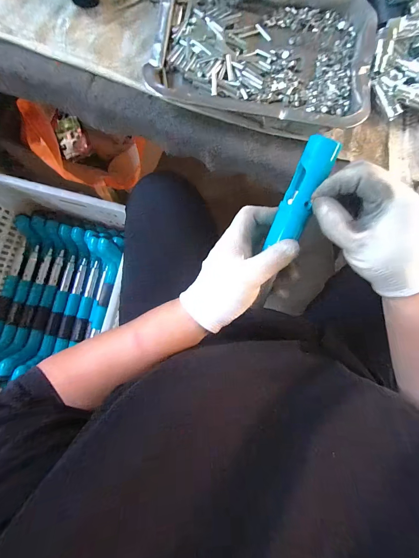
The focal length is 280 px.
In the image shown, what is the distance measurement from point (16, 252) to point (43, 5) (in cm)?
59.0

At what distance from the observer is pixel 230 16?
1.051 ft

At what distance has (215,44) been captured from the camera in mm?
315

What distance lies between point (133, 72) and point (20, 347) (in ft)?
2.254

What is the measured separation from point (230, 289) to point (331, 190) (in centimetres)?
12.1

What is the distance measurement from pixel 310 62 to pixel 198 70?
0.459 ft

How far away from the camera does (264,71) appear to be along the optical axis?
32.1cm

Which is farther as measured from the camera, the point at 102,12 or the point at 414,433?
the point at 102,12

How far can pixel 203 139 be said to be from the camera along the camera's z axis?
1.066 ft

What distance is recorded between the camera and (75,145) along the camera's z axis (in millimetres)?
722

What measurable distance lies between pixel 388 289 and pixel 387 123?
22.1 centimetres

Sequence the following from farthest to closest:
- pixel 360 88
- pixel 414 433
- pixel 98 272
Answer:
1. pixel 98 272
2. pixel 360 88
3. pixel 414 433

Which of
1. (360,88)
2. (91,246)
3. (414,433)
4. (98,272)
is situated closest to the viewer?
(414,433)

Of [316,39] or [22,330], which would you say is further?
[22,330]

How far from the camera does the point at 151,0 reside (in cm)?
32.7

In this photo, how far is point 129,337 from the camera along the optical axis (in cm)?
27.4

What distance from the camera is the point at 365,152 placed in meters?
0.319

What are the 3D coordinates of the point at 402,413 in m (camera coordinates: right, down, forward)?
(0.154, 0.106, 0.228)

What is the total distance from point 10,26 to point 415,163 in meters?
0.514

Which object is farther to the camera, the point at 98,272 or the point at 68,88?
the point at 98,272

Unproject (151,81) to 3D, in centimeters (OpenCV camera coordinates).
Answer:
(-6.4, -21.8, 28.9)

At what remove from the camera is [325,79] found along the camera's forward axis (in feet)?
1.034

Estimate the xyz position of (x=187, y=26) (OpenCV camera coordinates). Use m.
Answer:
(-0.027, -0.302, 0.310)
